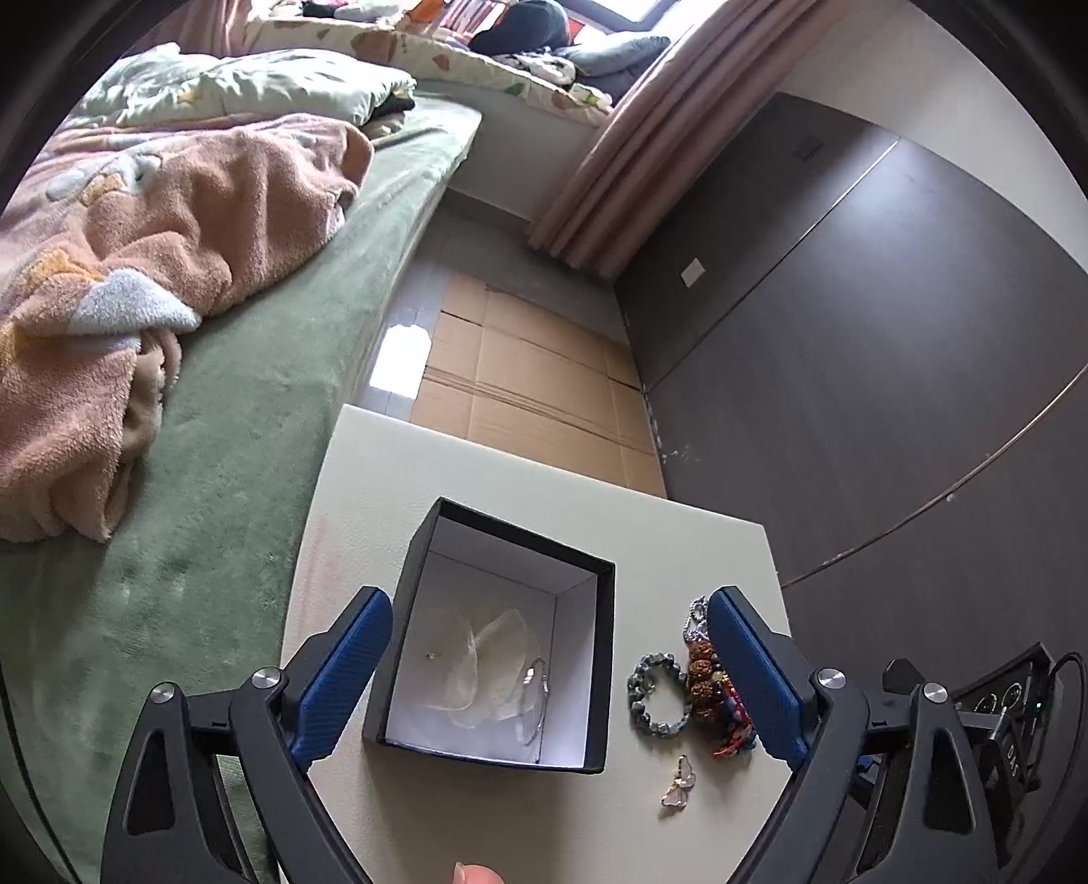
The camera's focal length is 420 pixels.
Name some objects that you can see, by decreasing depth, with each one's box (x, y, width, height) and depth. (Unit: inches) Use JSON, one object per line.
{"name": "flattened cardboard box", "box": [411, 275, 253, 221], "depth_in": 40.7}
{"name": "silver chain", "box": [683, 596, 26, 48], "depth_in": 12.0}
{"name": "dark bead bracelet", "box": [627, 653, 65, 85], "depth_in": 9.8}
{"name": "black open box", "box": [363, 498, 252, 275], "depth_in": 9.3}
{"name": "small pink pendant", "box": [661, 755, 35, 55], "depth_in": 8.3}

